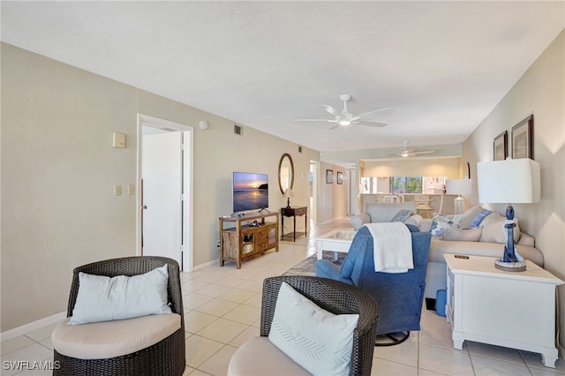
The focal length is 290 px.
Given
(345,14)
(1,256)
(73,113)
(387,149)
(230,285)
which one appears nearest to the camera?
(345,14)

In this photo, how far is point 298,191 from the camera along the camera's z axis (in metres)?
7.77

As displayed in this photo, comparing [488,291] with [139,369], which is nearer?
[139,369]

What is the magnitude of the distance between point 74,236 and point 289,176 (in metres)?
4.98

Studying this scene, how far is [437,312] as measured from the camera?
2820 mm

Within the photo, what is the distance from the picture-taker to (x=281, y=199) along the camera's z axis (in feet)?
22.4

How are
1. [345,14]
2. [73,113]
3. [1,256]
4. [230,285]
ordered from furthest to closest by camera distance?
[230,285]
[73,113]
[1,256]
[345,14]

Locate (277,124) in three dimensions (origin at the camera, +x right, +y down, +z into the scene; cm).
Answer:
(-9, -118, 534)

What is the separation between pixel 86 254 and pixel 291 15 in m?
2.96

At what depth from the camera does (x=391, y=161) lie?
9453 millimetres

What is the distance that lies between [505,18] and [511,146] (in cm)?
188

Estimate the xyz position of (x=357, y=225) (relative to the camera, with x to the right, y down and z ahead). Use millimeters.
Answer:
(1319, 656, 4980)

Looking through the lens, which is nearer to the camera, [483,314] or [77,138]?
[483,314]

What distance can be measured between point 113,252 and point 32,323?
872mm

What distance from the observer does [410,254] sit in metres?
2.12

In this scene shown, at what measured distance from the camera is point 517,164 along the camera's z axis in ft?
7.02

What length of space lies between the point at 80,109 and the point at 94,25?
1.11 metres

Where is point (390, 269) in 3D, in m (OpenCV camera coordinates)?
(0.80, 0.60, 2.10)

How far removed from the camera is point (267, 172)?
622 centimetres

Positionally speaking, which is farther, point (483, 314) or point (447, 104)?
point (447, 104)

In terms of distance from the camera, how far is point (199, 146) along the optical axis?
172 inches

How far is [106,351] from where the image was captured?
149 centimetres

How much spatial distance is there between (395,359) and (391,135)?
5.12 meters
